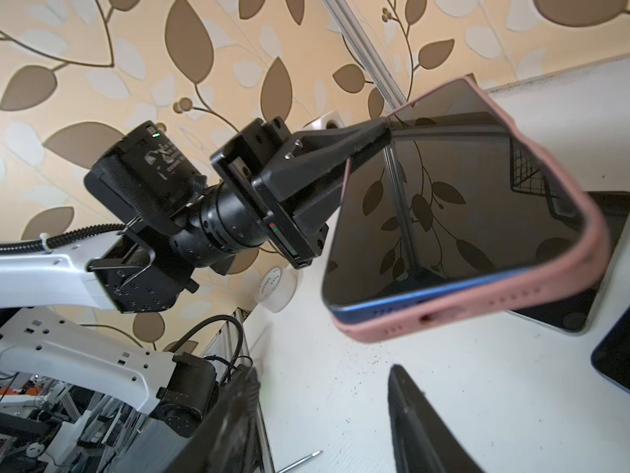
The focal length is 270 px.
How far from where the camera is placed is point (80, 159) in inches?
21.99

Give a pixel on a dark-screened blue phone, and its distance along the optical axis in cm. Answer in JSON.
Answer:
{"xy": [458, 213], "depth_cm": 7.7}

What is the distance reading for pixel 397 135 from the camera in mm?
145

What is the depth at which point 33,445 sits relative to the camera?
1.01m

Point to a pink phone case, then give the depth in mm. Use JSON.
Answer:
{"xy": [547, 286], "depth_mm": 55}

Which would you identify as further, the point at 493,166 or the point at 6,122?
the point at 6,122

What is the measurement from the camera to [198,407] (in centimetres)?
39.1

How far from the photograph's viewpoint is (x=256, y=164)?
0.607 ft

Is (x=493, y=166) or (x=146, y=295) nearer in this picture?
(x=493, y=166)

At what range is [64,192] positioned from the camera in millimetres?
563

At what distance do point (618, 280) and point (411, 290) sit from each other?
285 mm

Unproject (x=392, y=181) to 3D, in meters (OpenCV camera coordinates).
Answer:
(0.033, -0.022, 0.112)

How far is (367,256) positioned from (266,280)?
0.57 m

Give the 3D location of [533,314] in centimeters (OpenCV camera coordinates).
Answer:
(21.0, 7.0, 24.9)

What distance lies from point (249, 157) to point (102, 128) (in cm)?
57.2

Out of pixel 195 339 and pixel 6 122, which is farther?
pixel 195 339

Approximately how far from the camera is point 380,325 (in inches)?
2.87

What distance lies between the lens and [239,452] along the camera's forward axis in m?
0.08

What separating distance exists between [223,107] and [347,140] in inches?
22.73
